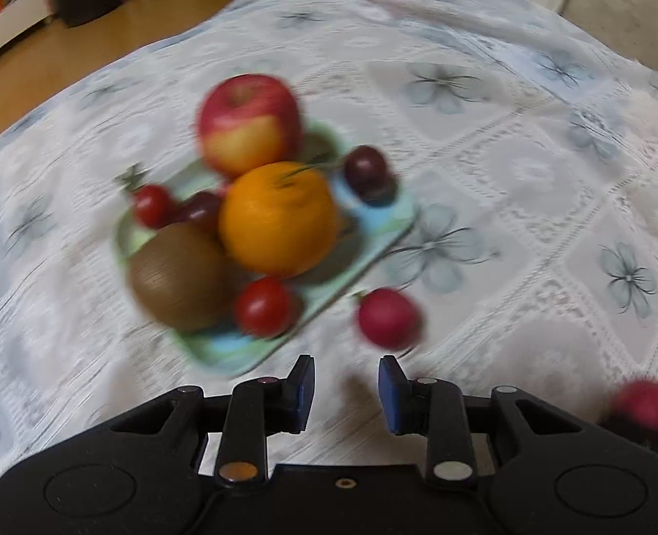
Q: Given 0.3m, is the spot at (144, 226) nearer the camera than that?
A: yes
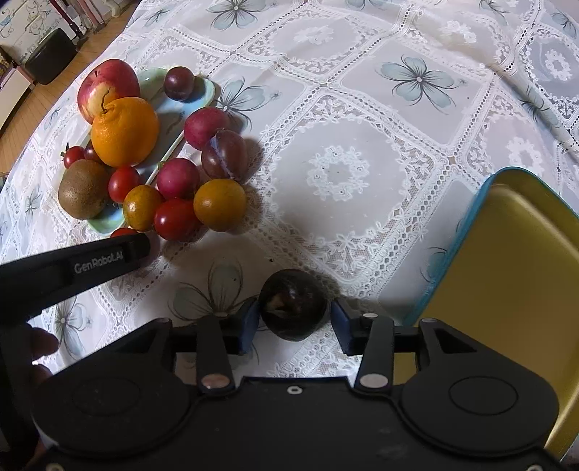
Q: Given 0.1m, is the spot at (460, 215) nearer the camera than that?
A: no
